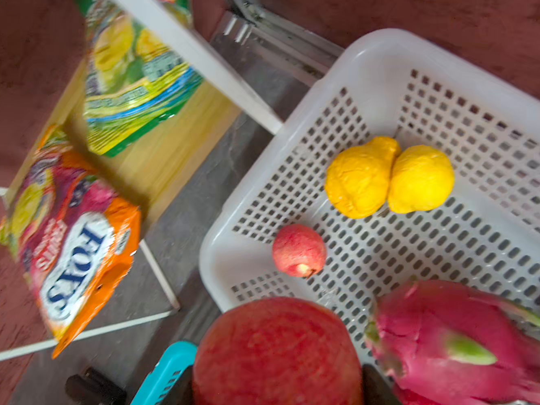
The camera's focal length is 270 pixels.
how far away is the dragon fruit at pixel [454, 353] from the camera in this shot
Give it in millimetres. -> 184 millimetres
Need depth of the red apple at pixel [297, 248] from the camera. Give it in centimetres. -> 27.8 centimetres
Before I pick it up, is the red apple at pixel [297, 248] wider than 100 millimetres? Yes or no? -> no
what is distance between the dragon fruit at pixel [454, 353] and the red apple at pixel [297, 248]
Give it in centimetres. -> 14.8 centimetres
